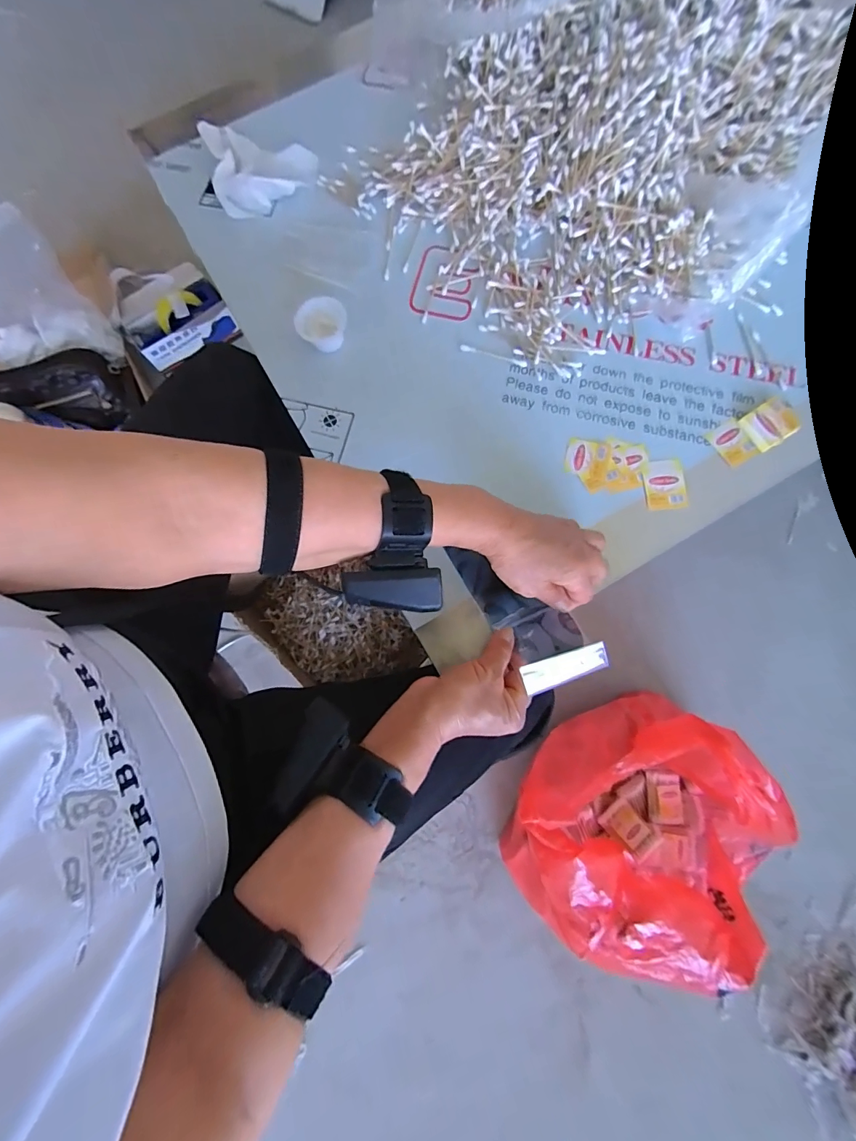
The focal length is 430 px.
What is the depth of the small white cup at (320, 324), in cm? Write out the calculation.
Endpoints: (322, 296), (322, 352)
Real size ≈ 6.1 cm
Size in the image = 352 - 296 = 56 px
Distance = focal length · real size / size in the image = 430 · 6.1 / 56 = 46.8 cm
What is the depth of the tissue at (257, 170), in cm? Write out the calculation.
Endpoints: (213, 171), (318, 171)
Real size ≈ 12.5 cm
Size in the image = 318 - 213 = 105 px
Distance = focal length · real size / size in the image = 430 · 12.5 / 105 = 51.2 cm
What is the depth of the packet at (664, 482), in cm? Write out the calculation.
Endpoints: (664, 460), (664, 510)
Real size ≈ 5.1 cm
Size in the image = 510 - 460 = 50 px
Distance = focal length · real size / size in the image = 430 · 5.1 / 50 = 43.9 cm
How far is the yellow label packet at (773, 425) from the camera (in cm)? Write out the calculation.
Endpoints: (748, 439), (792, 409)
Real size ≈ 5.4 cm
Size in the image = √((792 - 748)² + (439 - 409)²) = 53 px
Distance = focal length · real size / size in the image = 430 · 5.4 / 53 = 43.8 cm
